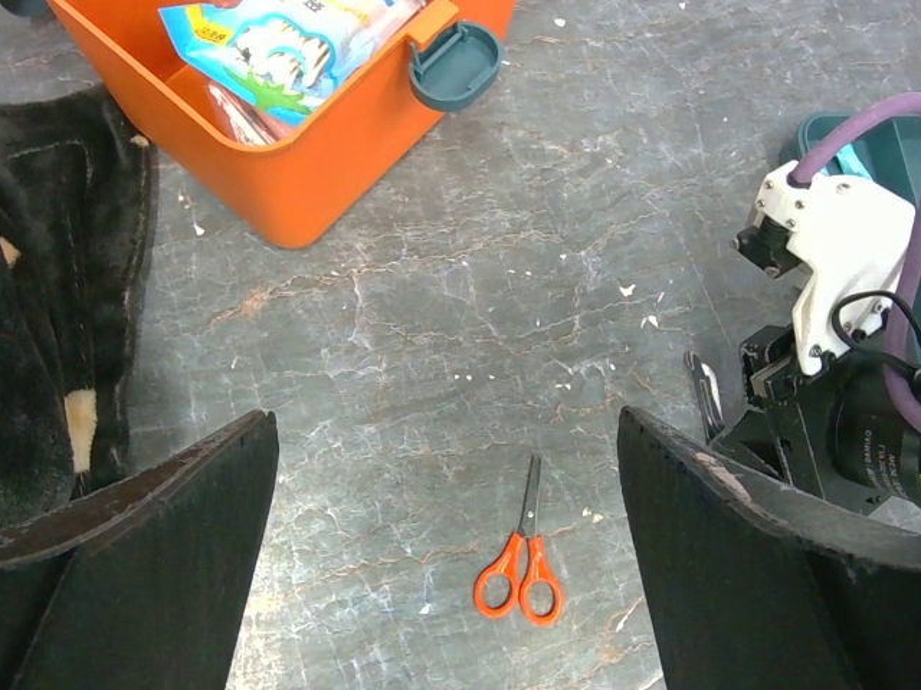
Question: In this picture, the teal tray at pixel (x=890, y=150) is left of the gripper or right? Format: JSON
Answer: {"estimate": "right"}

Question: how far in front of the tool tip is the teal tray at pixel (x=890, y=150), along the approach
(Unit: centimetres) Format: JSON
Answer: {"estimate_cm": 29.7}

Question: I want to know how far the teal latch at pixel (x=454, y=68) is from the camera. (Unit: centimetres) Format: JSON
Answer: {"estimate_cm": 29.5}

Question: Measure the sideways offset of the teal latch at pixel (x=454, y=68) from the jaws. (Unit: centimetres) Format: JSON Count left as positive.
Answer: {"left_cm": -0.4}

